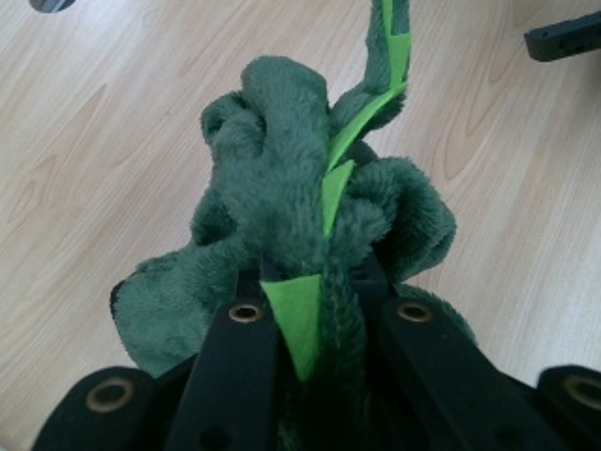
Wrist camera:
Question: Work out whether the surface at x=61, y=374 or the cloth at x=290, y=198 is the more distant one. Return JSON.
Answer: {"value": "surface at x=61, y=374"}

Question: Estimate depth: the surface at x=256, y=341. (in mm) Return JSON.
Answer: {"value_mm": 66}

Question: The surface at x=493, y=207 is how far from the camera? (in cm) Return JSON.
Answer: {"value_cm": 29.3}

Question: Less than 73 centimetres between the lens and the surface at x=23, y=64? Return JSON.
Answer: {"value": true}

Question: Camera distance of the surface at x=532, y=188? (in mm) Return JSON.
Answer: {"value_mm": 297}

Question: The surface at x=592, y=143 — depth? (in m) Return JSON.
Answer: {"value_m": 0.307}

